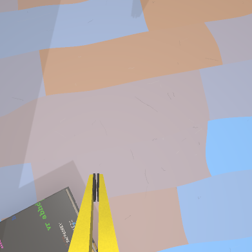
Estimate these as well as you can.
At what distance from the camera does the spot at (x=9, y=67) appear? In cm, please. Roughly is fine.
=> 24
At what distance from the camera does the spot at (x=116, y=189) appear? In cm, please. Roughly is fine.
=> 23
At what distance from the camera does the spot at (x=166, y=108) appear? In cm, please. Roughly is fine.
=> 24
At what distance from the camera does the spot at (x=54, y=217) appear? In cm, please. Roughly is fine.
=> 22
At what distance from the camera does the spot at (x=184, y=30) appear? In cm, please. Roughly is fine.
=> 25
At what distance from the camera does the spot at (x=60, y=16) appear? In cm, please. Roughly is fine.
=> 25
